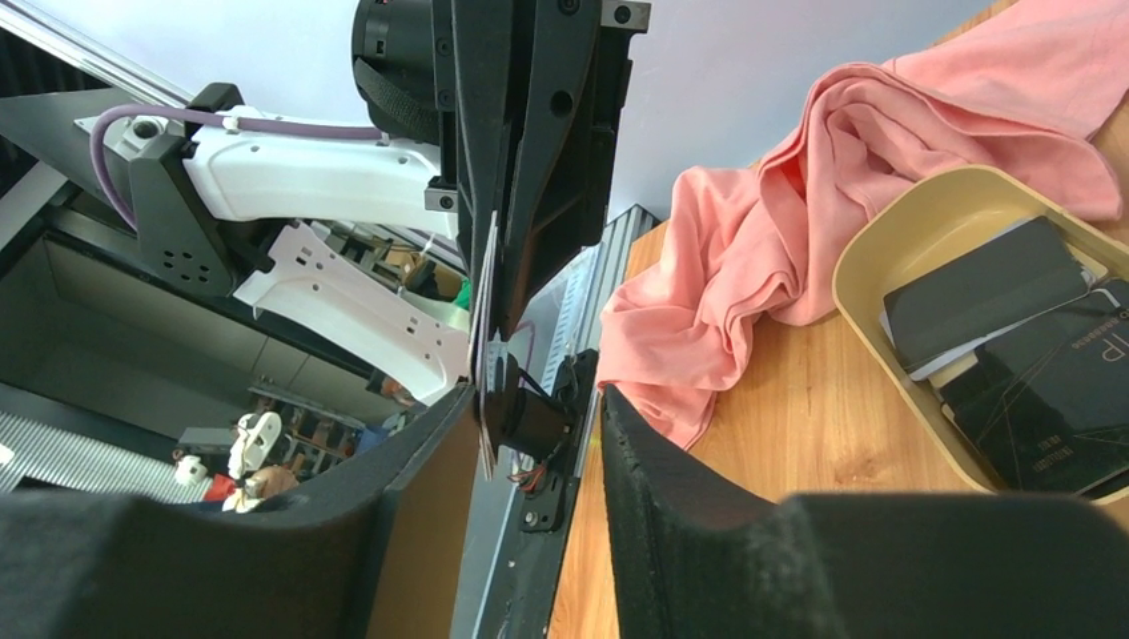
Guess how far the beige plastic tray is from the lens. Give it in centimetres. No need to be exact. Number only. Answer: 32
